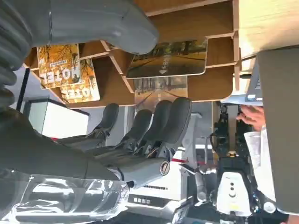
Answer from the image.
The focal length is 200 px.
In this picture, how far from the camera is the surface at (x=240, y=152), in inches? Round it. I'd estimate 73in.
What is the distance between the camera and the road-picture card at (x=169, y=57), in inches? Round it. About 6in from the camera.
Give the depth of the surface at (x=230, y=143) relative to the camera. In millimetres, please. It's roughly 1922mm from the lens.
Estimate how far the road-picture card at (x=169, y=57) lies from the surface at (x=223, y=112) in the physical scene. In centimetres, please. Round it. 217cm or so.
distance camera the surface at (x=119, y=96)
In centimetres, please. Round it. The camera is 22cm from the surface at (x=119, y=96).
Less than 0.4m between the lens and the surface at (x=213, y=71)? yes
